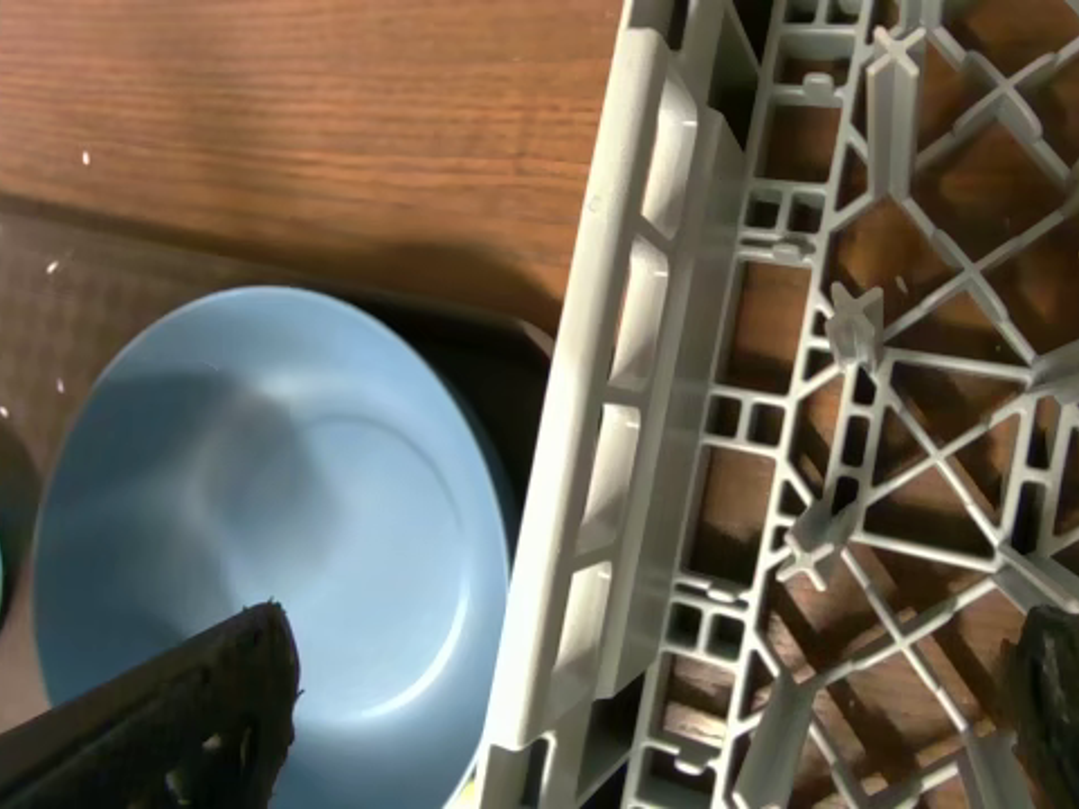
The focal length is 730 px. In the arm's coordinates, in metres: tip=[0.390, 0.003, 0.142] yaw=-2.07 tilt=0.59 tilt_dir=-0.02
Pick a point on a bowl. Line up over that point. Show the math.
Bowl: pixel (273, 475)
Where the gripper would land: (776, 553)
Gap right in the image: about -0.208 m
Gap up in the image: about 0.022 m
Image right, in the arm's axes = (cos(yaw), sin(yaw)) = (cos(-2.07), sin(-2.07)) = (-0.479, -0.878)
Image up, in the arm's axes = (-sin(yaw), cos(yaw)) = (0.878, -0.479)
Move = gap right * image right + gap up * image up = -0.208 * (-0.479, -0.878) + 0.022 * (0.878, -0.479) = (0.119, 0.172) m
New position = tip + move = (0.390, 0.003) + (0.119, 0.172) = (0.509, 0.175) m
Distance to move = sqrt(0.119^2 + 0.172^2) = 0.209 m
Lined up to begin with (within 0.02 m)? 0.209 >= 0.02, so no
